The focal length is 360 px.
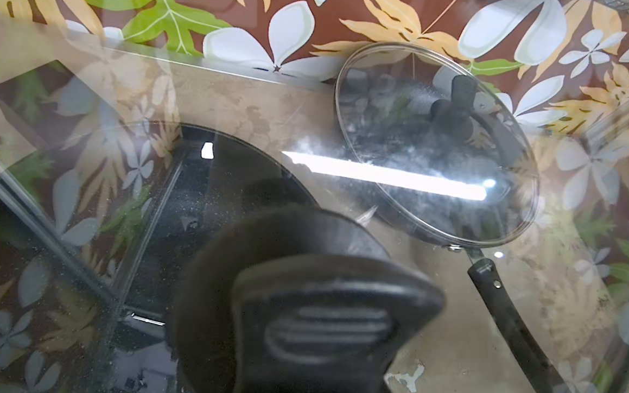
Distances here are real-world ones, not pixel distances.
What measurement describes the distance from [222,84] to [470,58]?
41.2 centimetres

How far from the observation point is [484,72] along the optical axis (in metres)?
0.64

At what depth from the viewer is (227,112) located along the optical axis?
1.611 ft

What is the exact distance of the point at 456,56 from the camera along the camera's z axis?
60.7 centimetres

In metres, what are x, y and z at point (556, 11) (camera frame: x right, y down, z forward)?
(0.369, -0.265, 0.555)

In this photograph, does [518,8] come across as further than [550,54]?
No

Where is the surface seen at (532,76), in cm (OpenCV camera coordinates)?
(39.5, -20.4, 66.2)

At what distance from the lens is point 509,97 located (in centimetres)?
70.6

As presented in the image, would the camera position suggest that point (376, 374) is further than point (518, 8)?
No

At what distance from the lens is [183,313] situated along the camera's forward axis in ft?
0.28

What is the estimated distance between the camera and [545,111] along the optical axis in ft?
2.48

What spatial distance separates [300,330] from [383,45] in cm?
53.5

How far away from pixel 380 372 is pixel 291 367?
19 mm

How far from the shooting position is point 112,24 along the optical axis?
49.9 cm

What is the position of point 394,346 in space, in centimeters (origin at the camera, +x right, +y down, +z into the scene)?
(1.6, 2.9, 7.5)

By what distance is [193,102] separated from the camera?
0.48m

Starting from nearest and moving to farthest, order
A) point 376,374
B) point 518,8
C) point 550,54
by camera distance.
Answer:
point 376,374, point 518,8, point 550,54

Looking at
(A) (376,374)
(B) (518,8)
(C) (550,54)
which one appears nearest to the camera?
(A) (376,374)

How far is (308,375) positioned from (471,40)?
627 mm

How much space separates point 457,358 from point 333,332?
1.409ft

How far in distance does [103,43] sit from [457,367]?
0.60 meters

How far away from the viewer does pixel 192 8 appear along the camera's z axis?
492mm
